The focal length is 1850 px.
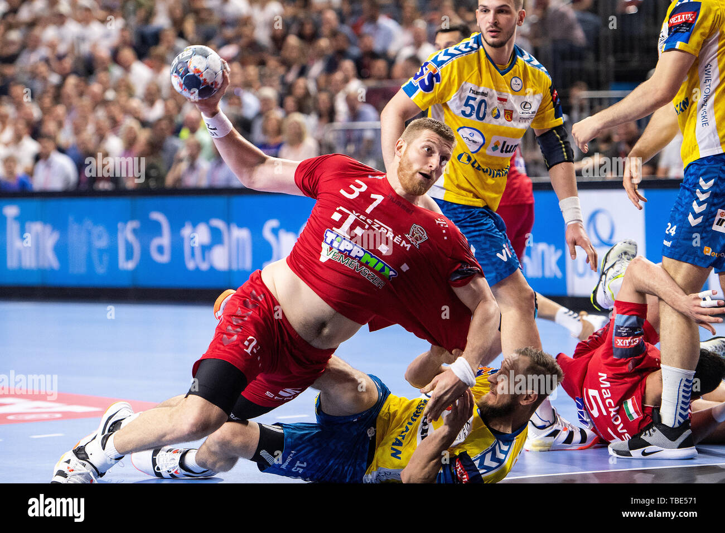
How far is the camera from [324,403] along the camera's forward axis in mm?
8719

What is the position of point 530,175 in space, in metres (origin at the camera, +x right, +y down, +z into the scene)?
(2.06, -1.12, 22.78)

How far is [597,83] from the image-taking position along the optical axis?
2452 cm

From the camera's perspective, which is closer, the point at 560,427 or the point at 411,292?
the point at 411,292

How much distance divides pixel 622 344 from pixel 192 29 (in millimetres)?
23186

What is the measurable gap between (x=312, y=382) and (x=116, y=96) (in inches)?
897

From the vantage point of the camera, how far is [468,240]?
36.3ft

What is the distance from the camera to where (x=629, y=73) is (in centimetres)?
2459

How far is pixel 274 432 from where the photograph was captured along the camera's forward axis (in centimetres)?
848

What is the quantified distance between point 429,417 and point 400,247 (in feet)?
2.92

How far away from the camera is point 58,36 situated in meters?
35.2

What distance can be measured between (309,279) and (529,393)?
1122mm

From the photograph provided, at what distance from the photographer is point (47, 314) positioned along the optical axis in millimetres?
24141

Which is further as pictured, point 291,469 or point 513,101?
point 513,101

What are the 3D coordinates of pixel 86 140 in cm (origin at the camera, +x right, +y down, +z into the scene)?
(-435, -199, 2925)

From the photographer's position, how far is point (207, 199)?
2517 cm

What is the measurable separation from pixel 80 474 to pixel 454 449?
1.65 m

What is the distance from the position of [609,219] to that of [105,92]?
1361 cm

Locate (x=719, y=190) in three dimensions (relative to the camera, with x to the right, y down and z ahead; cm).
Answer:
(182, -39, 946)

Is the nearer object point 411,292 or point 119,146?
point 411,292

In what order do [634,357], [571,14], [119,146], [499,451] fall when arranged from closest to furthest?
[499,451] < [634,357] < [571,14] < [119,146]

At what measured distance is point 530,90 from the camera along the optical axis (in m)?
11.2

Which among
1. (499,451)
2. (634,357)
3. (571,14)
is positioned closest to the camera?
(499,451)
